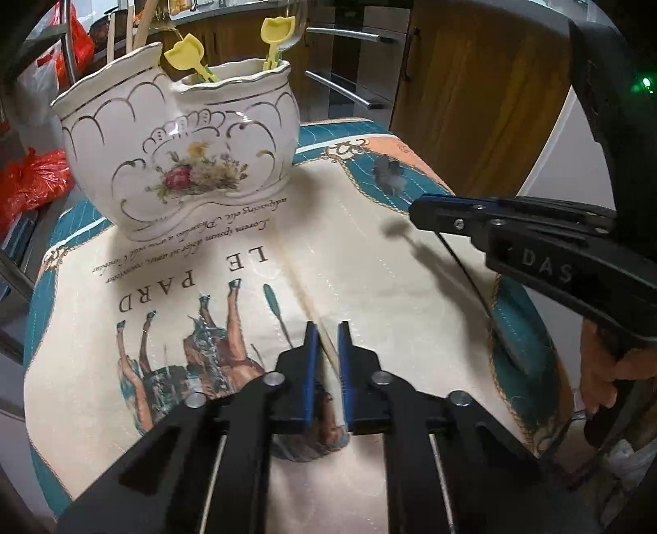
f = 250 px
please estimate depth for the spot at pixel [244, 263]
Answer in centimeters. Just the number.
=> 15.3
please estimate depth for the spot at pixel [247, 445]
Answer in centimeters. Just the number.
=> 5.0
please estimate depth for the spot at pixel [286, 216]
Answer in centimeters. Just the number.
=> 17.7
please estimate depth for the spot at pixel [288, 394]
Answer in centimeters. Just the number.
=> 7.5
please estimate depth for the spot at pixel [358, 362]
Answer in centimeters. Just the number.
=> 9.2
